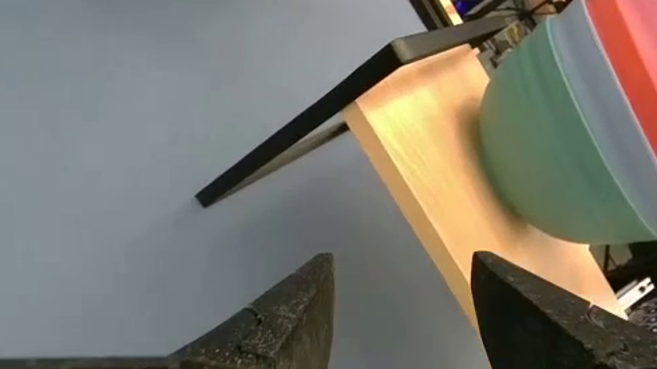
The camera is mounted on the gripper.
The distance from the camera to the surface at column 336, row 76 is 19 inches.
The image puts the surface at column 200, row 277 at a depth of 12 inches.
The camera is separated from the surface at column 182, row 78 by 14 inches.
